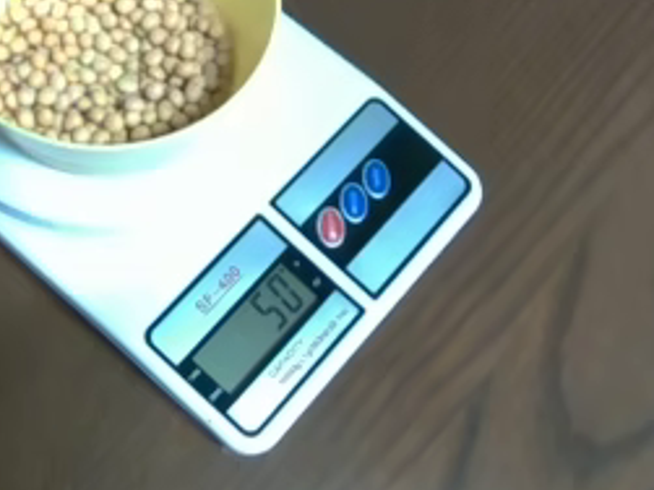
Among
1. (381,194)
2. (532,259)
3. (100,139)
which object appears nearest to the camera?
(100,139)

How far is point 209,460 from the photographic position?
12.10 inches

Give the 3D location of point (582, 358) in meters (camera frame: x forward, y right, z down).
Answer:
(0.358, 0.098, 0.046)

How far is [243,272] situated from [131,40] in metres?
0.10

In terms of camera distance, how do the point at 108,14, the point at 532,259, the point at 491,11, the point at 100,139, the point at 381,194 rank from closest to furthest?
1. the point at 100,139
2. the point at 108,14
3. the point at 381,194
4. the point at 532,259
5. the point at 491,11

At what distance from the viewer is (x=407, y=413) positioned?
33.2cm

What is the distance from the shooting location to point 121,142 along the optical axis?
29.8 centimetres

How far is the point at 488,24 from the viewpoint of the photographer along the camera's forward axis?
415 millimetres

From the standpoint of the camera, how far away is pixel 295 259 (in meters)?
0.33

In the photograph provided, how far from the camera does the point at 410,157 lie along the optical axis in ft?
1.17

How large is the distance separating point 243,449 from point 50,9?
0.589 feet

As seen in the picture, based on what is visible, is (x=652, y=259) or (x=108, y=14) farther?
(x=652, y=259)

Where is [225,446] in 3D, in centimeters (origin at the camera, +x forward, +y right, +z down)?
(31.0, -3.8, 7.5)

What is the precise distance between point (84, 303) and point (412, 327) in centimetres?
13.0

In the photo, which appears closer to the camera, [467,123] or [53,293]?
[53,293]

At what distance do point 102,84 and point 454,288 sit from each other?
161mm

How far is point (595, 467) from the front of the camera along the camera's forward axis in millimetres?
341

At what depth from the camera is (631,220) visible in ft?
1.28

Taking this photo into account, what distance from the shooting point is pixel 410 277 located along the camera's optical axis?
0.34 m

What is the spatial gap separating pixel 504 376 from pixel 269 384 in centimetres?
9.7

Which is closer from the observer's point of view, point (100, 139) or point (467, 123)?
point (100, 139)

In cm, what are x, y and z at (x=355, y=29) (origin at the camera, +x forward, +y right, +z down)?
(39.9, 1.0, -9.6)

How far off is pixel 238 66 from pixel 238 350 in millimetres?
103
